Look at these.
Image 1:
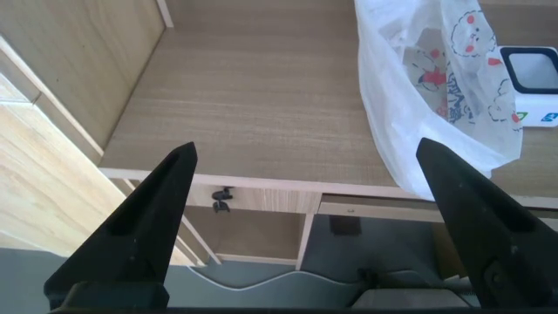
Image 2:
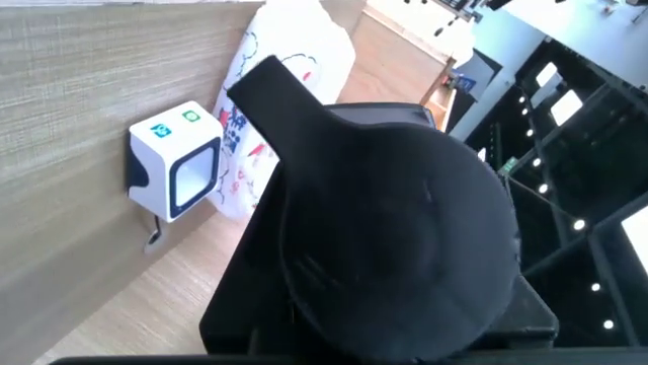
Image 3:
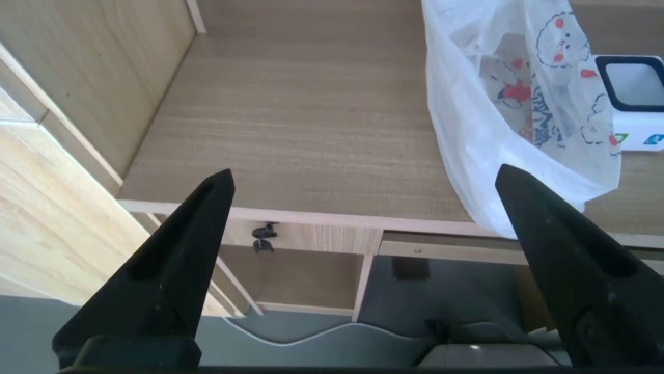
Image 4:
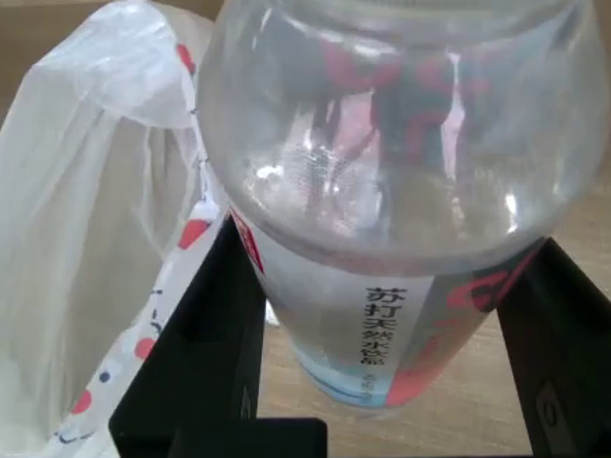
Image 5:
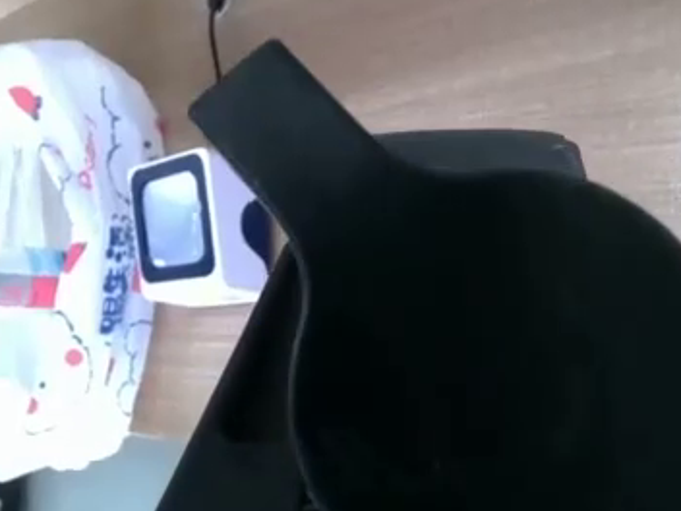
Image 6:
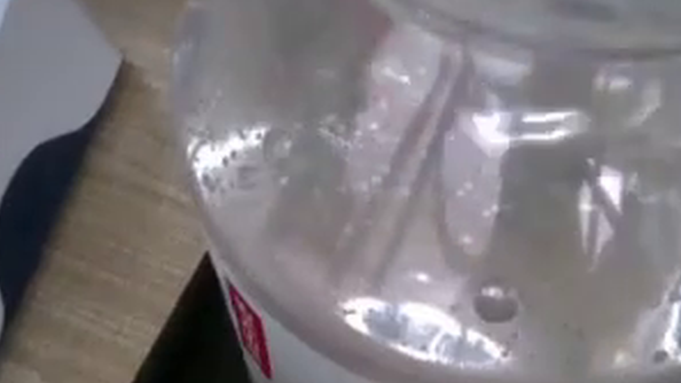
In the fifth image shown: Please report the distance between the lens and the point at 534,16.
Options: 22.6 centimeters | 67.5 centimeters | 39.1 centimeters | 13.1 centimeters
39.1 centimeters
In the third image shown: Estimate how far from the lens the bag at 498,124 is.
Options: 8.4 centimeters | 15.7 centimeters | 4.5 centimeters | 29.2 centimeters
29.2 centimeters
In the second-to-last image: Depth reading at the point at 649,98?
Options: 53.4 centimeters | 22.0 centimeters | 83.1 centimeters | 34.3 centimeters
34.3 centimeters
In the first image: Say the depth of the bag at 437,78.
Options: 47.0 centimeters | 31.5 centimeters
47.0 centimeters
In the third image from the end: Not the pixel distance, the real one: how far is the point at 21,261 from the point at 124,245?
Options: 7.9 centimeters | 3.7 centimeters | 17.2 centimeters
7.9 centimeters
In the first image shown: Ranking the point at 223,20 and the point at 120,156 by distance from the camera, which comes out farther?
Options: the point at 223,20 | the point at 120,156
the point at 223,20
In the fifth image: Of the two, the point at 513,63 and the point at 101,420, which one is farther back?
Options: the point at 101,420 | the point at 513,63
the point at 101,420
